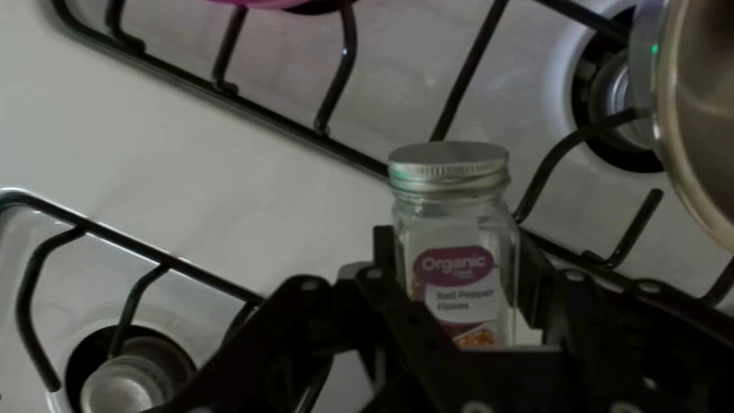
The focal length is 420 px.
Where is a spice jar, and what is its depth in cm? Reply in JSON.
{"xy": [450, 230], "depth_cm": 13.4}
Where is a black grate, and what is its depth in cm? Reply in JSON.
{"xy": [140, 288], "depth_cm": 24.1}
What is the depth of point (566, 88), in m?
0.256
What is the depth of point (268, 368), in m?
0.088
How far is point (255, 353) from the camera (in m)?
0.091
